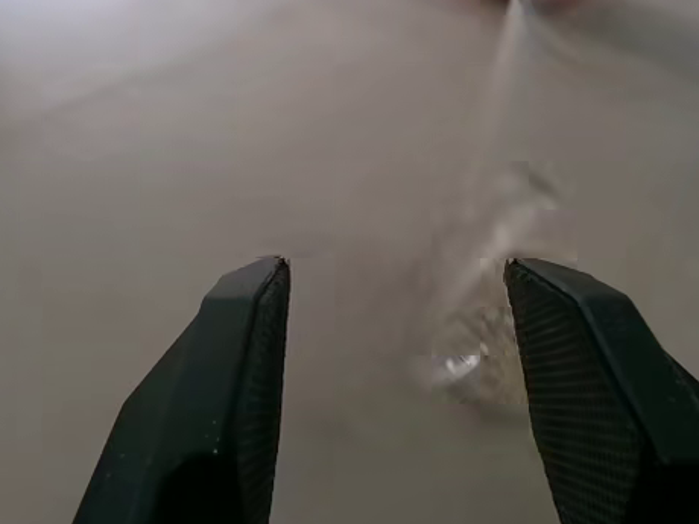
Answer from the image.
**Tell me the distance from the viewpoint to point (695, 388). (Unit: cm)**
6.5 cm

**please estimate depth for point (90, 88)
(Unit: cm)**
28.7 cm

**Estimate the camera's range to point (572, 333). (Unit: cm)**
7.5 cm

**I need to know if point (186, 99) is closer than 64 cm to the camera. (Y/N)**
Y

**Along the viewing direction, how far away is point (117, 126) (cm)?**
26.8 cm

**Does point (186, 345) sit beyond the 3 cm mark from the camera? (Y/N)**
Y

